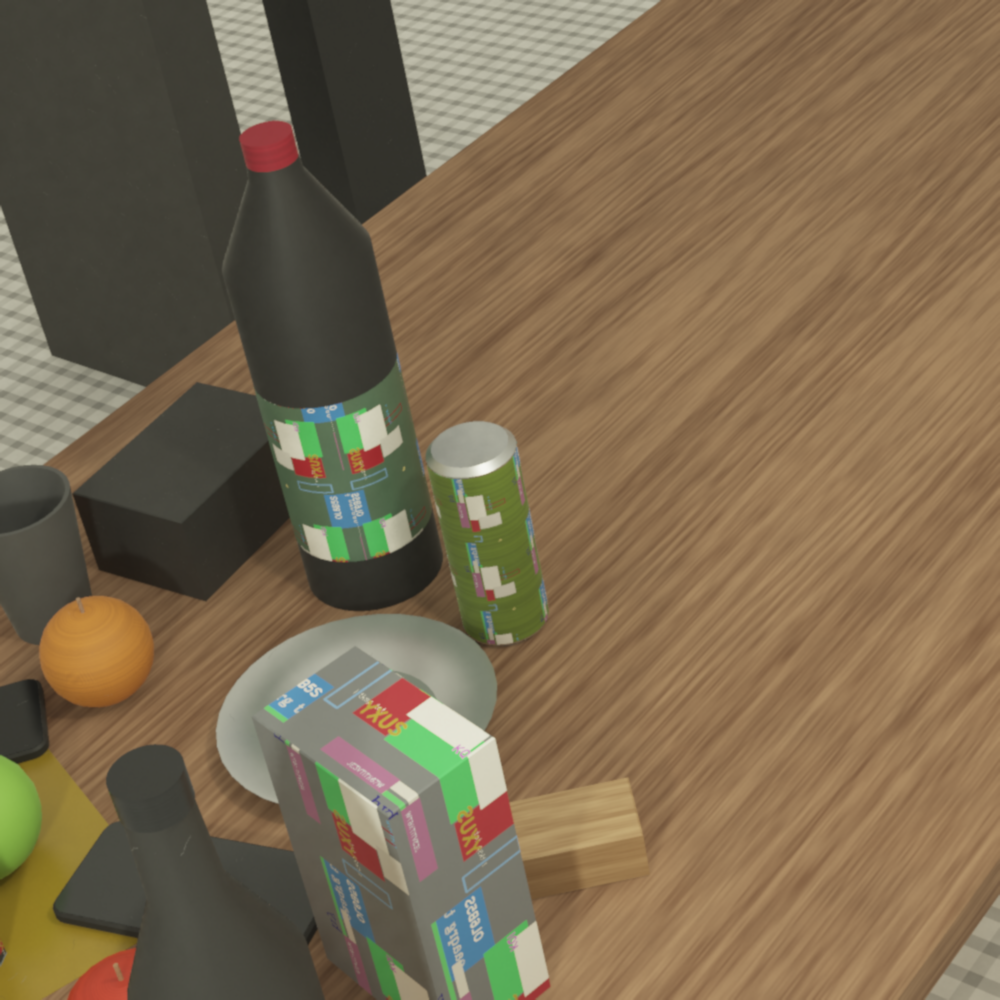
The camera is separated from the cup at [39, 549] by 1.33 m.
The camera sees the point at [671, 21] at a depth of 1.96 m.
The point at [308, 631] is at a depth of 1.32 m.
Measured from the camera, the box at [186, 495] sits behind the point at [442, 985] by 0.34 m.
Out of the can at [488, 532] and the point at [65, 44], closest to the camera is the can at [488, 532].
